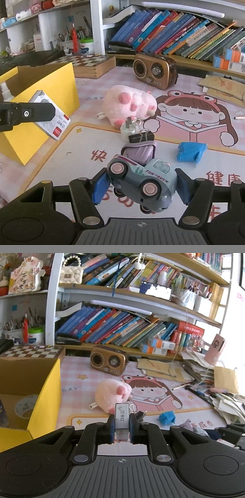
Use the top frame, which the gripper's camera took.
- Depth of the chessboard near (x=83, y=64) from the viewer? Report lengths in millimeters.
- about 542 mm
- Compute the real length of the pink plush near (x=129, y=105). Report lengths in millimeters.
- about 104 mm
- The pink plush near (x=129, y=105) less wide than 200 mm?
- yes
